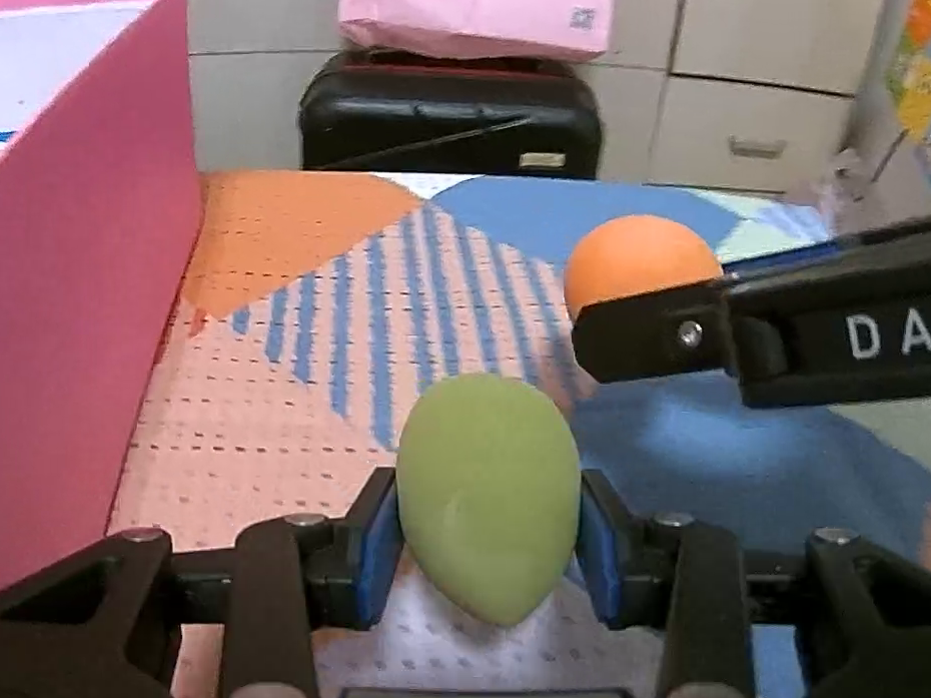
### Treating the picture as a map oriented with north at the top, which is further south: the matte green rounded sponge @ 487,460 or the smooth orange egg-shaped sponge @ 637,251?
the matte green rounded sponge

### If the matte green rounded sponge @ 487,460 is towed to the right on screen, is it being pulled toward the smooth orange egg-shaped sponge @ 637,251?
yes

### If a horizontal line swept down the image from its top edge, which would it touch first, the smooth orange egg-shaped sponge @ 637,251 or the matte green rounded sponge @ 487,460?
the smooth orange egg-shaped sponge

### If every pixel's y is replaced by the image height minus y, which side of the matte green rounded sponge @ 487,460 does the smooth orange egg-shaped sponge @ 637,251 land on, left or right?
right

